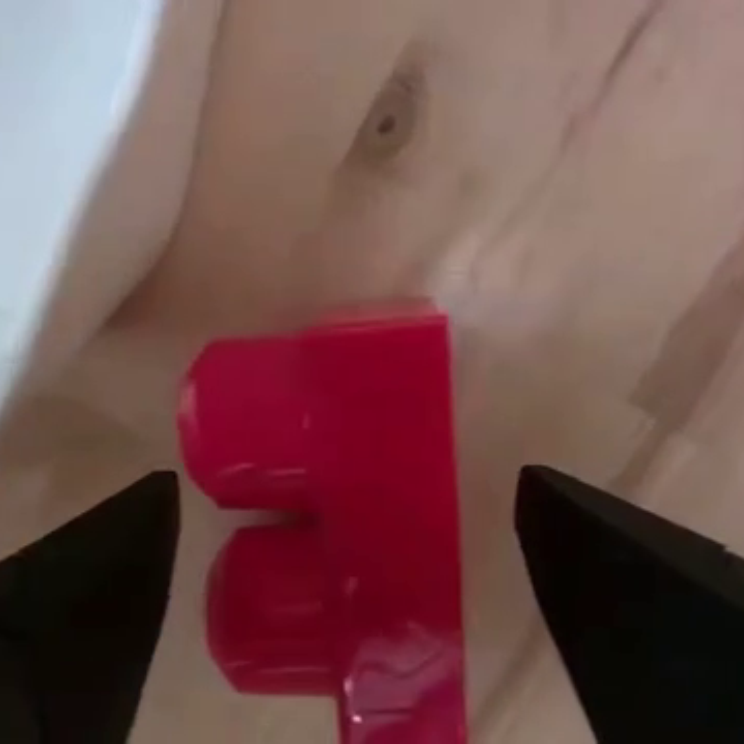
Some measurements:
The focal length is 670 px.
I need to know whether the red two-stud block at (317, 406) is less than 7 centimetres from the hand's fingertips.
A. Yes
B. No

A

